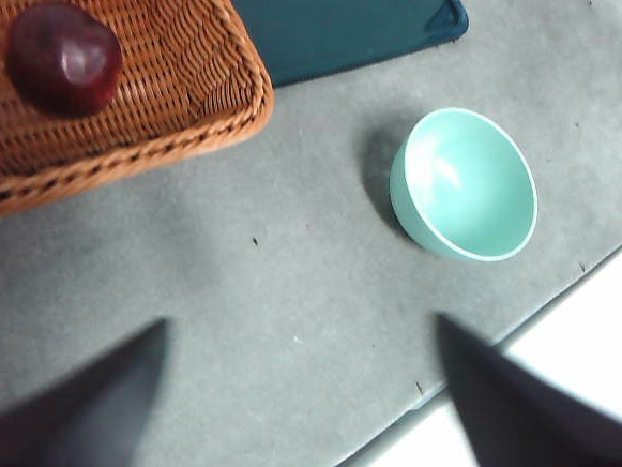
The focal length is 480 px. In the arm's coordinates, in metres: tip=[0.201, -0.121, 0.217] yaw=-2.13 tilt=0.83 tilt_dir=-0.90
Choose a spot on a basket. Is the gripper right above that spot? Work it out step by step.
Basket: pixel (194, 92)
Going straight down, the gripper lands at: (192, 385)
Offset right in the picture: about -0.020 m
Offset up in the picture: about 0.190 m
Picture right, in the arm's axes = (cos(yaw), sin(yaw)) = (cos(-2.13), sin(-2.13)) = (-0.531, -0.848)
Picture up, in the arm's axes = (-sin(yaw), cos(yaw)) = (0.848, -0.531)
Move = offset right * picture right + offset up * picture up = -0.020 * (-0.531, -0.848) + 0.190 * (0.848, -0.531) = (0.172, -0.084) m
New position = tip + move = (0.201, -0.121) + (0.172, -0.084) = (0.373, -0.205) m
Length of the move = sqrt(0.172^2 + (-0.084)^2) = 0.191 m
Lined up (within 0.02 m)? 0.191 >= 0.02, so no
